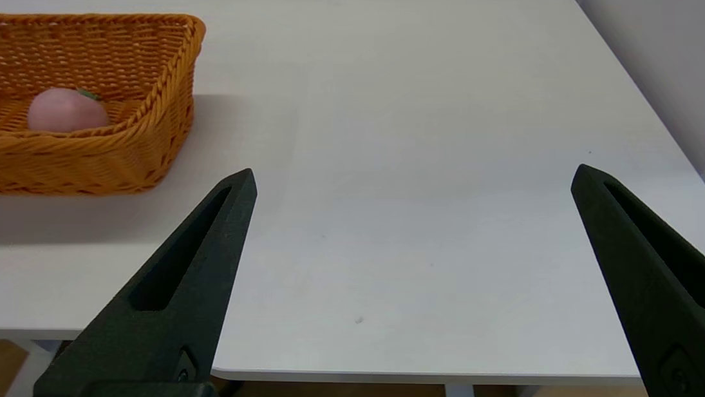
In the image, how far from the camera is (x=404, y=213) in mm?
331

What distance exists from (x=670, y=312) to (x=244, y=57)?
0.525 m

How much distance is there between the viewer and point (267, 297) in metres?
0.284

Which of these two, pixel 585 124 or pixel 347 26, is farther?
pixel 347 26

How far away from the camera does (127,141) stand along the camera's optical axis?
308 millimetres

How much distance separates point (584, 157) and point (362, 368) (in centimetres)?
27.6

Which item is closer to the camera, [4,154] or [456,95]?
[4,154]

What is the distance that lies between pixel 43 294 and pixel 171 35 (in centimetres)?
25.6

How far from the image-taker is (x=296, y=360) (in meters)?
0.252

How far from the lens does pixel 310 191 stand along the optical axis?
35.3 centimetres

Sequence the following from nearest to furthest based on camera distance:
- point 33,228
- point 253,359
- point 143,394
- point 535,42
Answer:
point 143,394
point 253,359
point 33,228
point 535,42

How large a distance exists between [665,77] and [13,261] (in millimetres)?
635

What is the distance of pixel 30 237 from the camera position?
1.095 feet

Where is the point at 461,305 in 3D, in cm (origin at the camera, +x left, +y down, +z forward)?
(-7.3, 7.1, 27.2)

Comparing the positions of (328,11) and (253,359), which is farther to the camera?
(328,11)

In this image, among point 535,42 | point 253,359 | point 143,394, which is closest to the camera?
point 143,394

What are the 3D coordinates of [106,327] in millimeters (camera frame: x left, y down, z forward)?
(43, 23, 75)

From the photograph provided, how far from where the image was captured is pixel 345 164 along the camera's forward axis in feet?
1.229

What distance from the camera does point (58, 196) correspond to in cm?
36.3

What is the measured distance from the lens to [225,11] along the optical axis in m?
0.623

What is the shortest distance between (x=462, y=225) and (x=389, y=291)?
0.270 ft

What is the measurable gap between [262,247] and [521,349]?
0.191 meters

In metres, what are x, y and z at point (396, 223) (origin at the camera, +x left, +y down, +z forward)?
(-0.035, 0.019, 0.324)
